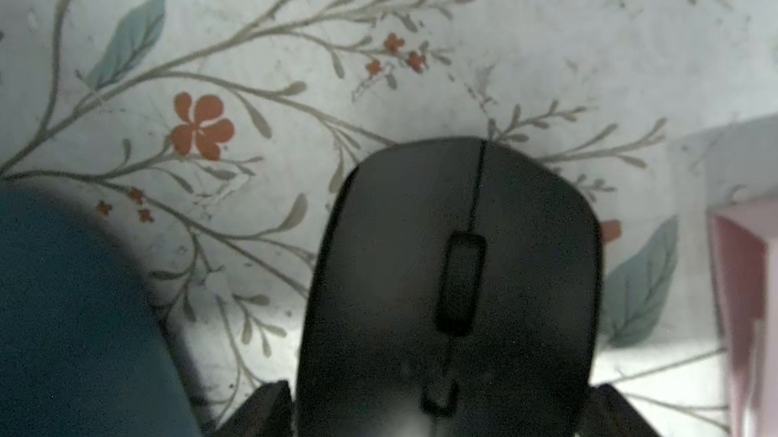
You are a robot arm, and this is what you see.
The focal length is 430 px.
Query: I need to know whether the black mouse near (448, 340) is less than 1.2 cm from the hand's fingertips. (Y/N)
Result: N
